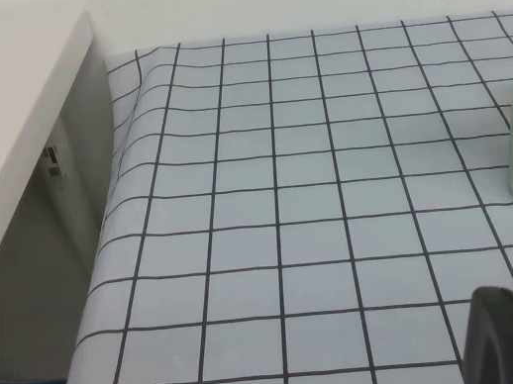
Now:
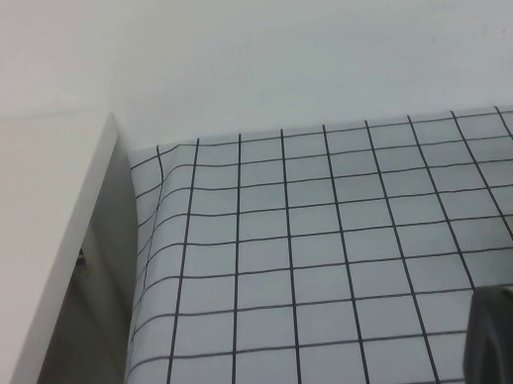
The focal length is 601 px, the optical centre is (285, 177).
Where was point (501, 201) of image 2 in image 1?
[496, 92]
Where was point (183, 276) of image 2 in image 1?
[159, 163]
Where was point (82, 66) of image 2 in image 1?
out of view
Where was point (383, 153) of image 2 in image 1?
[375, 57]
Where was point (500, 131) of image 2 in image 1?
[497, 33]
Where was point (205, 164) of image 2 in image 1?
[186, 65]
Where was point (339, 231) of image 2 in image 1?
[325, 122]
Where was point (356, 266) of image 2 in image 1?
[342, 153]
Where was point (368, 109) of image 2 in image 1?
[359, 12]
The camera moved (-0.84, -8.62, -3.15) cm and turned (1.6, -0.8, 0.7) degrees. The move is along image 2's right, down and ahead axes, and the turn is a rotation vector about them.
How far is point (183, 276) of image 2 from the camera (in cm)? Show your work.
Same point in image 1: (159, 163)
Lens distortion: small
Without the rotation = (159, 163) rotated by (-1.6, 0.8, -0.7) degrees = (168, 181)
Shift in y = 181 - 276 = -95 px
Pixels from centre = 181 - 177 = 4 px
Depth = (focal length × move down - pixels from centre × move ahead) / shift = (601 × (-8.62) - 4 × (-3.15)) / (-95) = (-5180.62 - (-12.6)) / (-95) = -5168.02 / (-95) = 54.4 cm
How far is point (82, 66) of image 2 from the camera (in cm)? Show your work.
Same point in image 1: out of view, so can't triangulate
Estimated depth ≈ 66.7 cm
